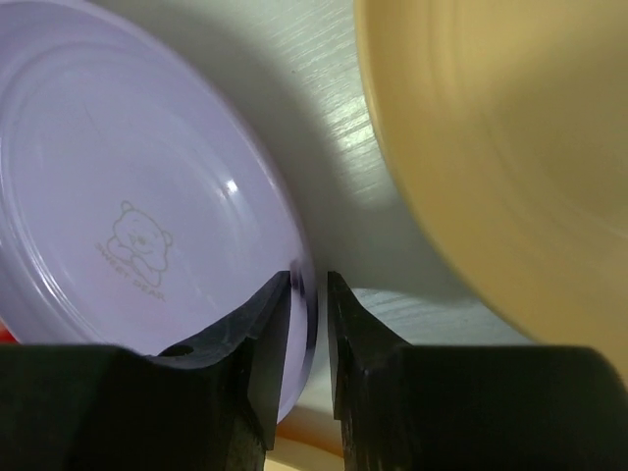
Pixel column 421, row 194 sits 4 inches from the camera.
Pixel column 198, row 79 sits 5 inches from the camera.
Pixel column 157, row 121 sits 6 inches from the camera.
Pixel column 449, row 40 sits 4 inches from the camera.
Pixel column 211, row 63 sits 5 inches from the camera.
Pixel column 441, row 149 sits 4 inches from the camera.
